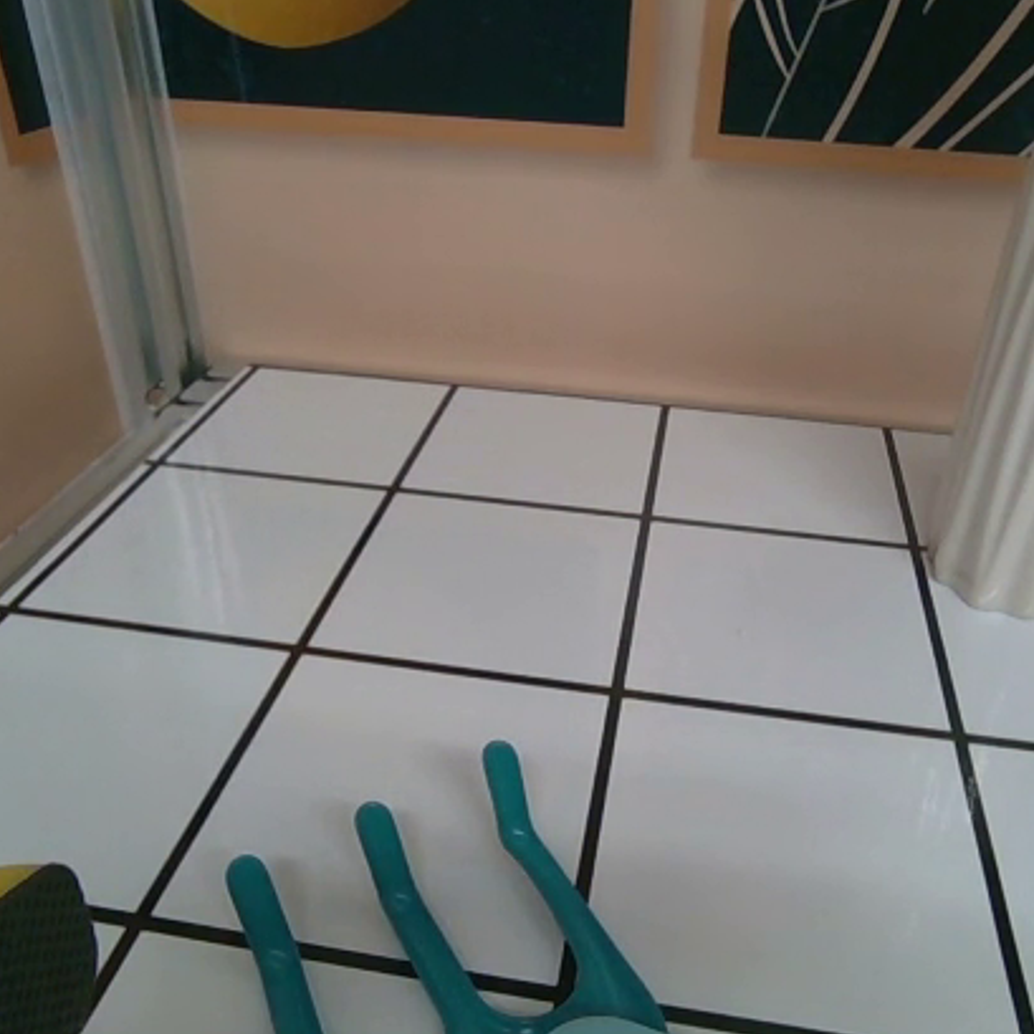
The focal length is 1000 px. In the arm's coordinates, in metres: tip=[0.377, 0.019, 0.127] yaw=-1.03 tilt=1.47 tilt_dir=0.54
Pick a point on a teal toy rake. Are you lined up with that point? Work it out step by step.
Teal toy rake: pixel (438, 979)
Where the gripper would land if lowered straight down: below the image
Offset right in the image ≈ -0.024 m
Offset up in the image ≈ 0.071 m
Image right, in the arm's axes = (cos(yaw), sin(yaw)) = (cos(-1.03), sin(-1.03)) = (0.515, -0.857)
Image up, in the arm's axes = (-sin(yaw), cos(yaw)) = (0.857, 0.515)
Move = offset right × image right + offset up × image up = -0.024 × (0.515, -0.857) + 0.071 × (0.857, 0.515) = (0.048, 0.057) m
Goal = tip + move = (0.377, 0.019) + (0.048, 0.057) = (0.425, 0.076) m
Distance to move = √(0.048² + 0.057²) = 0.075 m
Lined up (within 0.02 m)? 0.075 ≥ 0.02, so no
